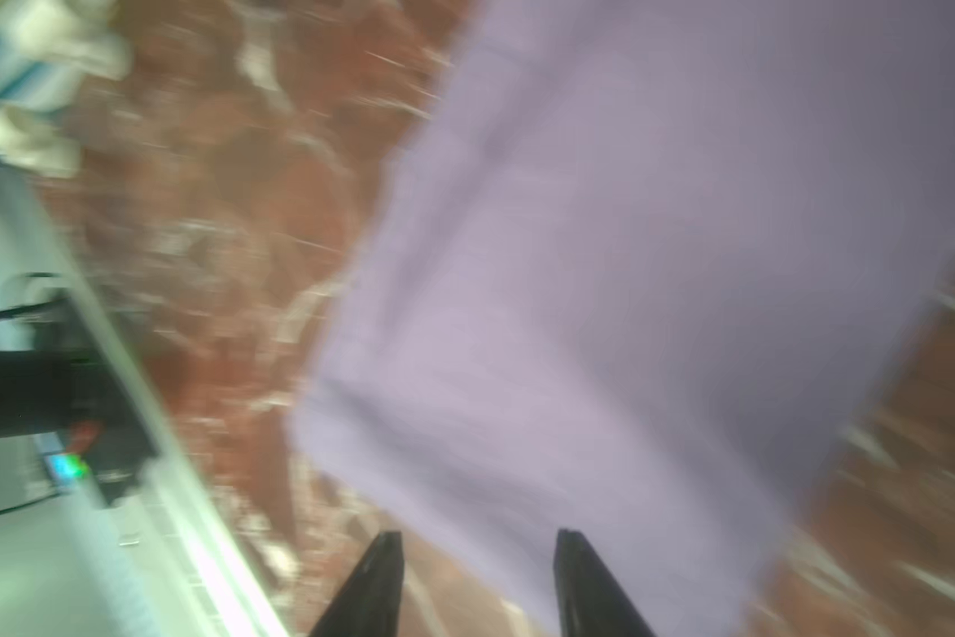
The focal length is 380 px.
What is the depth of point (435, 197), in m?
0.23
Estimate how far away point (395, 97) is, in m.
0.25
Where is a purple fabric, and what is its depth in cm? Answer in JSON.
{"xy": [691, 196], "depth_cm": 18.6}
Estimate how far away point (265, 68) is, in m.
0.29
